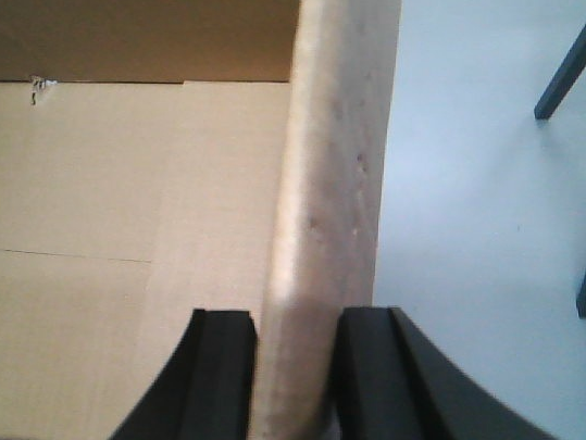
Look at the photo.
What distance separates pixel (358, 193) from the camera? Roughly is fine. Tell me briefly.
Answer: About 6 inches.
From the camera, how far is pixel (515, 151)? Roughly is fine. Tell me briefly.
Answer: 53 inches, roughly.
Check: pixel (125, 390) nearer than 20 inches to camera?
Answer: yep
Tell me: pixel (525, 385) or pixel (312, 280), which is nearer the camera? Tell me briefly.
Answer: The closer one is pixel (312, 280).
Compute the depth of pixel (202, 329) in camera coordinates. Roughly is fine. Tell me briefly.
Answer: Depth: 4 inches.
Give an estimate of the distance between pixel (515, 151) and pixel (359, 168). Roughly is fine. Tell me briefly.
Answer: I get 52 inches.
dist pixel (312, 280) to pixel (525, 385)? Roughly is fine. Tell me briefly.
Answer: The distance is about 48 inches.
